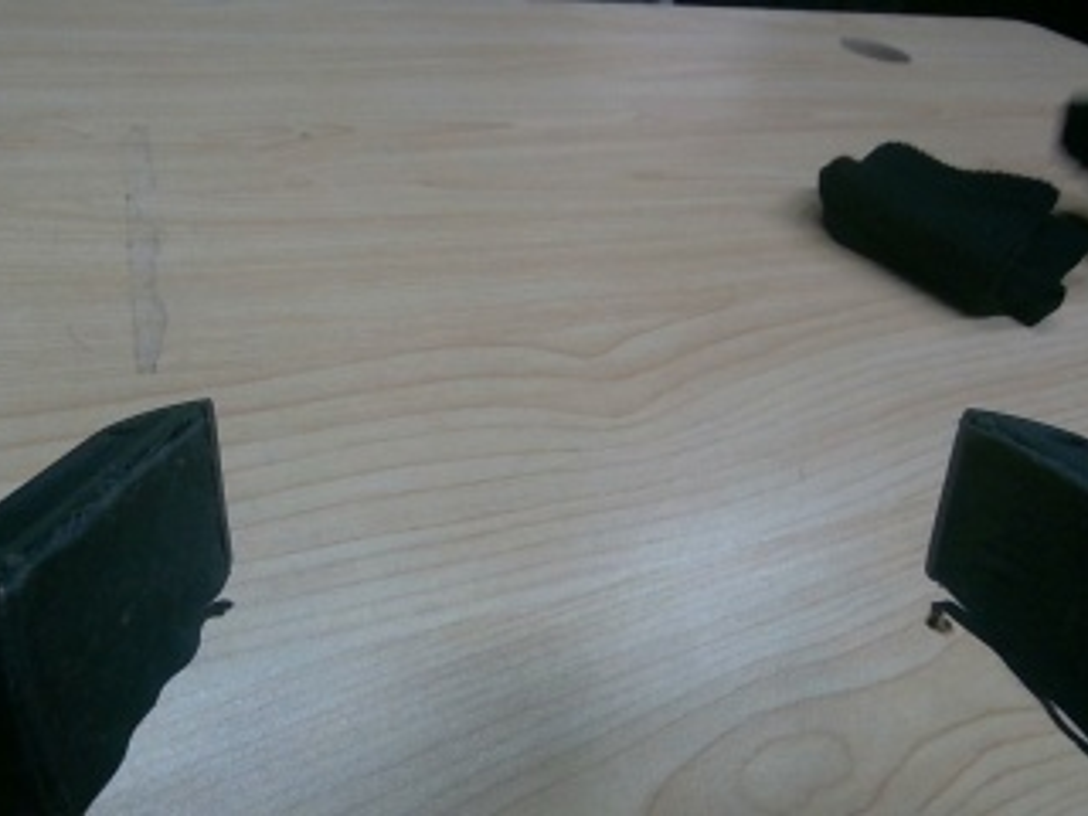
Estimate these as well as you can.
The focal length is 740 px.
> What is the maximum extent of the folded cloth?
3.8 inches
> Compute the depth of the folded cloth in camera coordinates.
10.3 inches
